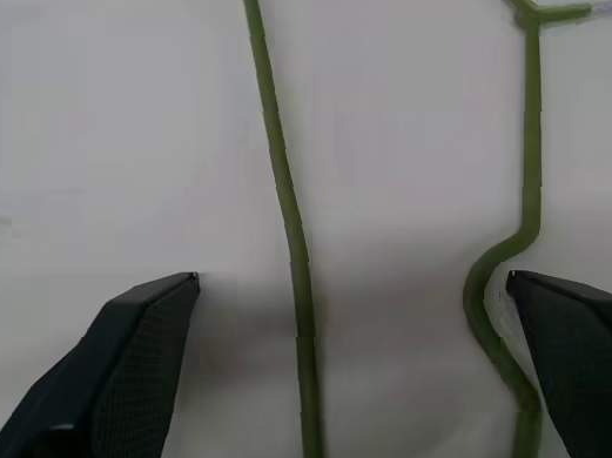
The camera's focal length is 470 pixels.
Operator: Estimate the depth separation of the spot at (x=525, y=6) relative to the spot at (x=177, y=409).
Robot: approximately 3.2 centimeters
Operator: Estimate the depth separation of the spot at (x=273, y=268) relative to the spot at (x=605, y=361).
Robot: approximately 3.6 centimeters
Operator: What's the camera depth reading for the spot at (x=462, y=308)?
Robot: approximately 10.2 centimeters
